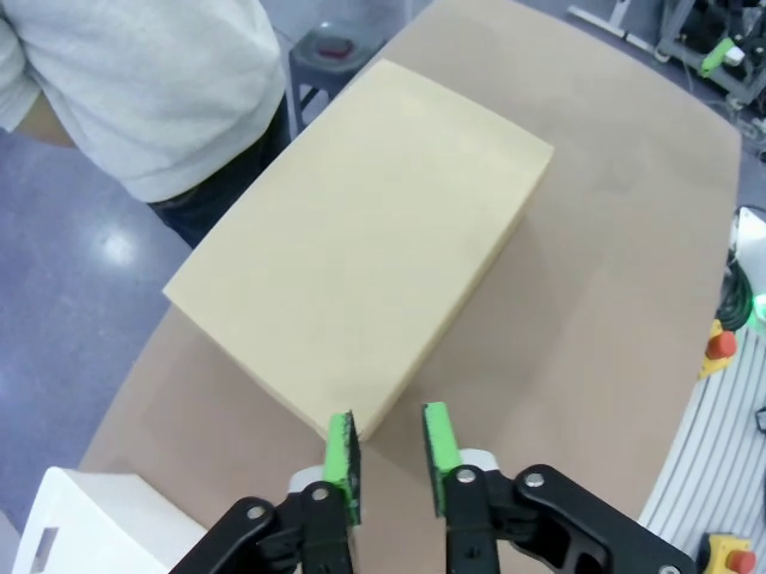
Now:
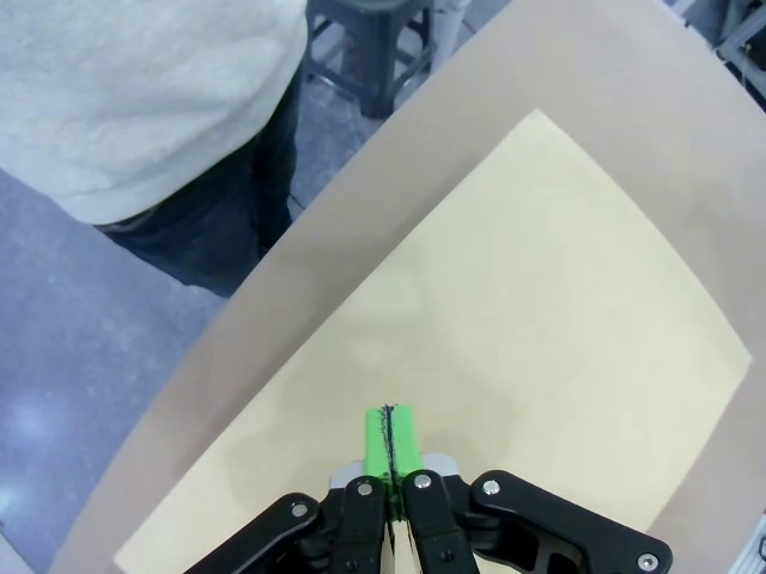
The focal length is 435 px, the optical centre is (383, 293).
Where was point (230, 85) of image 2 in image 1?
[239, 100]
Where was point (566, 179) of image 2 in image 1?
[398, 84]
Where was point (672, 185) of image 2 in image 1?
[526, 107]
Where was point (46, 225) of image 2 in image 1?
[90, 287]
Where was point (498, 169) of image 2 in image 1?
[362, 86]
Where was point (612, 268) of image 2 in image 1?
[427, 114]
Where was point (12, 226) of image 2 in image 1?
[59, 292]
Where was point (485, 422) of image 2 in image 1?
[363, 181]
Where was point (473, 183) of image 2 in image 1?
[349, 94]
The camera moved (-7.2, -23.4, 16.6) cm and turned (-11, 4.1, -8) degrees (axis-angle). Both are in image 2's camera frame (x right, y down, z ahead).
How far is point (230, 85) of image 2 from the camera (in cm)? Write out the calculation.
Same point in image 1: (239, 100)
Lens distortion: too large to triangulate
Depth by eye ≈ 30.8 cm
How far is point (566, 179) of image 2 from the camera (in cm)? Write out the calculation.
Same point in image 1: (398, 84)
Lens distortion: too large to triangulate
Depth by eye ≈ 20.5 cm
